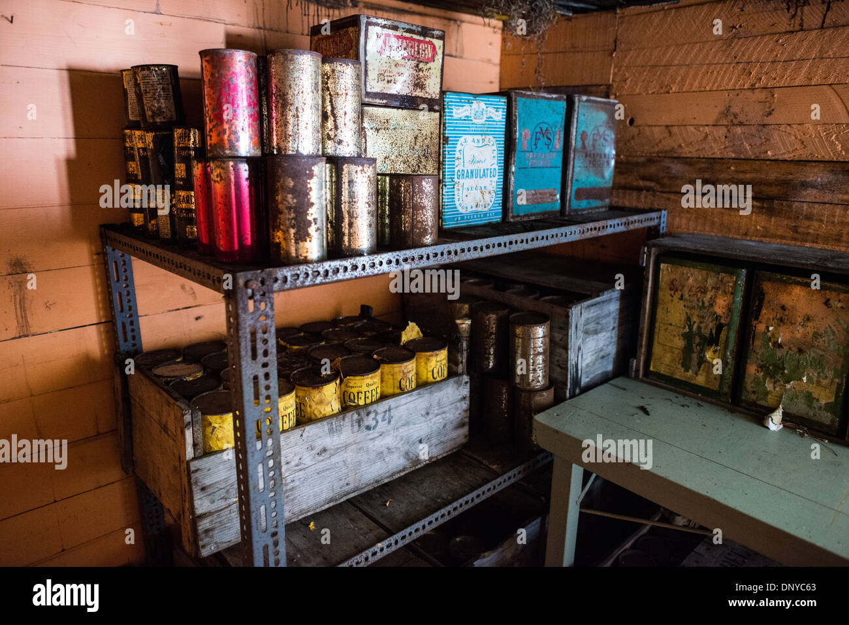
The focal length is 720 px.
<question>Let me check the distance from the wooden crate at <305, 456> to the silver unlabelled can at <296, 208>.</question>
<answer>Close to 42.0 centimetres.</answer>
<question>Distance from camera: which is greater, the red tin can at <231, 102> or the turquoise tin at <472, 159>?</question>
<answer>It would be the turquoise tin.</answer>
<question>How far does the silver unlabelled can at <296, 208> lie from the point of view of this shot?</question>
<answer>Estimated at 86.8 centimetres.</answer>
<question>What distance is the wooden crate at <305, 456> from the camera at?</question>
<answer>Close to 110.4 centimetres.</answer>
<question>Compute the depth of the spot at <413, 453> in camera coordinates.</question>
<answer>Estimated at 126.7 centimetres.</answer>
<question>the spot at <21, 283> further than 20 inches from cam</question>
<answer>Yes.</answer>
